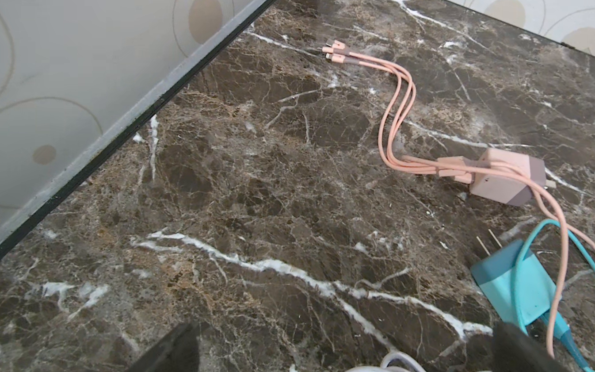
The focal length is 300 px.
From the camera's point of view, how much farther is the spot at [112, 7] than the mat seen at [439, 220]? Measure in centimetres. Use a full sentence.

I can't find the mat in this picture.

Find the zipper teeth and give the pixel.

This photo doesn't show any zipper teeth.

Estimate the distance between the camera and the spot at [1, 226]. Measure in centimetres. Use a full sentence.

The z-distance from the camera to the spot at [1, 226] is 31.2 centimetres.

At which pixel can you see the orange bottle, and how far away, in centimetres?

There isn't an orange bottle in this view.

At what distance from the camera does the teal charger plug appear? Measure in centimetres. Use a full sentence.

The camera is separated from the teal charger plug by 18.8 centimetres.

